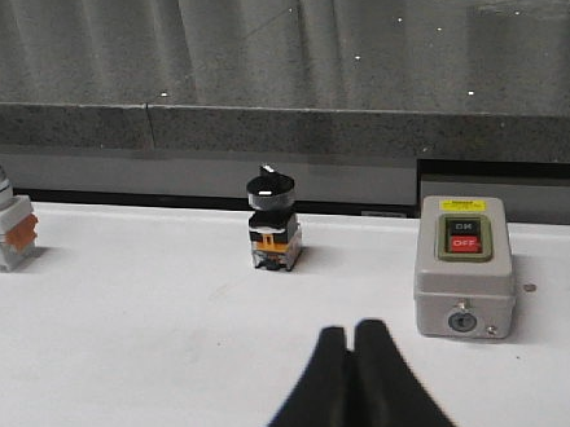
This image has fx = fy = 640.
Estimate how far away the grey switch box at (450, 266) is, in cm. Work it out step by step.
Physical span ~ 5.6 cm
Edge pixels: (415, 265), (512, 268)
Span in pixels = sqrt((512 - 415)**2 + (268 - 265)**2) = 97 px
Depth = focal length * physical span / span in pixels = 640 * 5.6 / 97 = 36.9 cm
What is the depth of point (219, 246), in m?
0.505
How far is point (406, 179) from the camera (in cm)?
52.9
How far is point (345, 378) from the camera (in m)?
0.091
